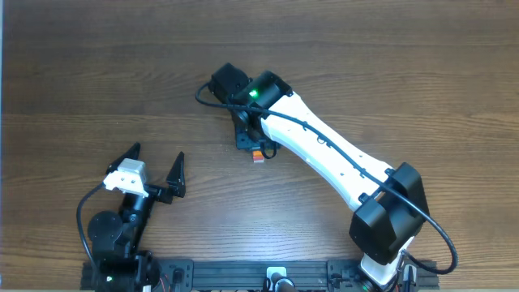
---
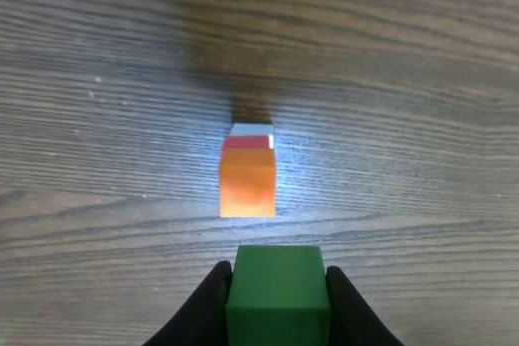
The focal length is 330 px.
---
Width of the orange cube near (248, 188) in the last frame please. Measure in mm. 25 mm.
